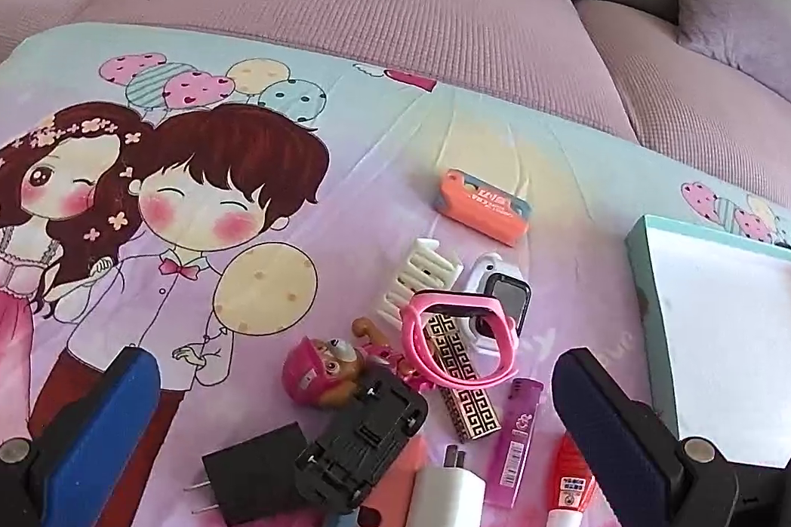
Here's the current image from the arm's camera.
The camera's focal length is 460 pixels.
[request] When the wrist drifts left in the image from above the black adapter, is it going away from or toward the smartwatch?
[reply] away from
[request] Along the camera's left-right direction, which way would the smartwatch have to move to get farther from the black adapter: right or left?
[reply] right
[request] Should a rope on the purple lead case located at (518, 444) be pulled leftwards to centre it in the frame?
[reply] yes
